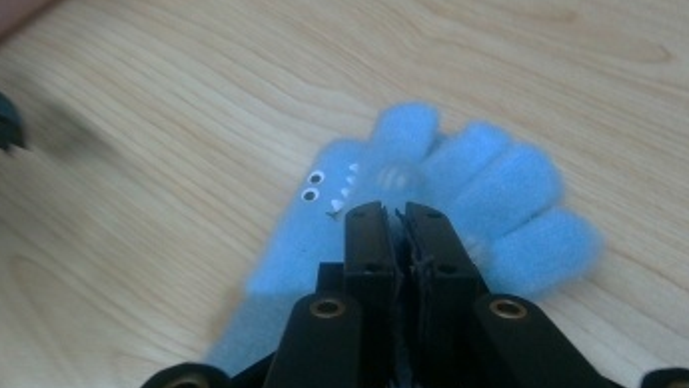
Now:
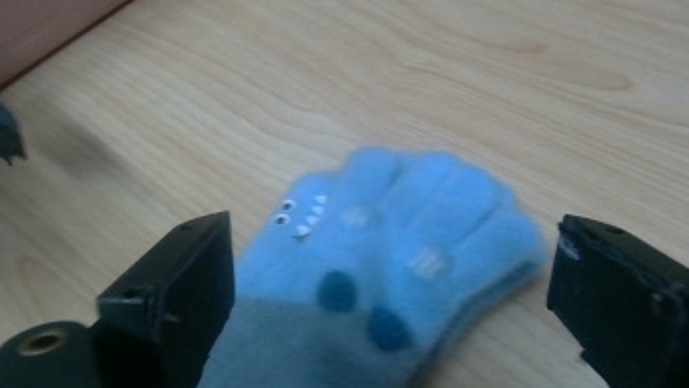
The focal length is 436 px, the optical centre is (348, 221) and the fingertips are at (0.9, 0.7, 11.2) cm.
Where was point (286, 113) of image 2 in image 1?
[301, 89]
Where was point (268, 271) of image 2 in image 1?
[301, 257]
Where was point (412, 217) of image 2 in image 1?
[459, 193]
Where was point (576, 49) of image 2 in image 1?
[610, 17]
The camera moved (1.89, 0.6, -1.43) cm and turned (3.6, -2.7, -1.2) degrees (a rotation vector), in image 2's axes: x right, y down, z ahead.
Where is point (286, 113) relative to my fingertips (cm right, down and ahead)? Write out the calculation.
Same point in image 1: (301, 89)
Lens distortion: small
Corrected for the turn = (301, 89) rotated by (-3.6, 2.7, 1.2) degrees = (325, 118)
Shift in x = 325 - 286 = 39 px
Pixels from centre = 325 - 348 = -23 px
Depth = (focal length · move right - pixels from centre · move ahead) / shift = (436 · 1.89 - (-23) · (-1.43)) / 39 = (824.04 - 32.89) / 39 = 791.15 / 39 = 20.3 cm
Right of the camera = (x - centre x) · depth / focal length = (286 - 348) · 20.3 / 436 = -2.9 cm
Down from the camera = (y - centre y) · depth / focal length = (113 - 221) · 20.3 / 436 = -5.0 cm
Offset = (right, down, depth) - fingertips = (-2.9, -5.0, 20.3) - (0.9, 0.7, 11.2) = (-3.8, -5.7, 9.1) cm
If I closed now, would that point be between the fingertips? no
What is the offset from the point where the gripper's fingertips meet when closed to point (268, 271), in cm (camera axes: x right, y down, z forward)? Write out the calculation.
Same point in image 1: (301, 257)
Lens distortion: small
Corrected for the turn = (301, 257) rotated by (-3.6, 2.7, 1.2) degrees = (320, 284)
Shift in x = 320 - 268 = 52 px
Pixels from centre = 320 - 348 = -28 px
Depth = (focal length · move right - pixels from centre · move ahead) / shift = (436 · 1.89 - (-28) · (-1.43)) / 52 = (824.04 - 40.04) / 52 = 784 / 52 = 15.1 cm
Right of the camera = (x - centre x) · depth / focal length = (268 - 348) · 15.1 / 436 = -2.8 cm
Down from the camera = (y - centre y) · depth / focal length = (271 - 221) · 15.1 / 436 = 1.7 cm
Offset = (right, down, depth) - fingertips = (-2.8, 1.7, 15.1) - (0.9, 0.7, 11.2) = (-3.7, 1.0, 3.9) cm
If I closed now, would that point be between the fingertips? no
